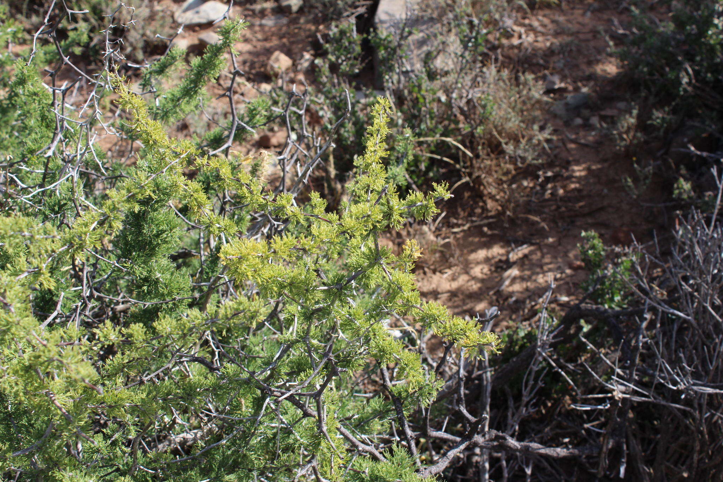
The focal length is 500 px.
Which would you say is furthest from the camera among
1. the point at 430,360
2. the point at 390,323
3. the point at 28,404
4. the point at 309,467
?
the point at 390,323

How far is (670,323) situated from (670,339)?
155 millimetres

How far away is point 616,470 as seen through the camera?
2.31 metres

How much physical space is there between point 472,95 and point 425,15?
4.57 ft

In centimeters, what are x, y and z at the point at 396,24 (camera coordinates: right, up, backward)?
(31, 190, -441)

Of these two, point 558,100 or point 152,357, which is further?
point 558,100

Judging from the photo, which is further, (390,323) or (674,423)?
(390,323)

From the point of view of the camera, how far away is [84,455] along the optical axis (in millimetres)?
1649

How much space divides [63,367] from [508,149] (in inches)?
127

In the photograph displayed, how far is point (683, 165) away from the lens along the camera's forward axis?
11.5ft

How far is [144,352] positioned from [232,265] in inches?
13.0

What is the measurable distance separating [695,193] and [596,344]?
1.53 m

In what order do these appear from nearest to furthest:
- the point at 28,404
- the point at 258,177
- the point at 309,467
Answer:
the point at 28,404 < the point at 309,467 < the point at 258,177

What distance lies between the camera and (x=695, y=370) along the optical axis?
2.17 meters

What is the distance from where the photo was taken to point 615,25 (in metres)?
4.87

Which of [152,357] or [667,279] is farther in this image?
[667,279]

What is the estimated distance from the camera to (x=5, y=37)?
287 centimetres

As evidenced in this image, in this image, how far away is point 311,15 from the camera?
5547mm

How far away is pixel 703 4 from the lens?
3.84m

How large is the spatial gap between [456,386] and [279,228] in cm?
108

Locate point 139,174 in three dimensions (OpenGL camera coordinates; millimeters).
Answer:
(-652, 194, -1471)

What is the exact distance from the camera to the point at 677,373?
7.34 ft

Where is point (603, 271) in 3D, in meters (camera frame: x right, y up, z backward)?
(1.26, -0.16, -2.60)
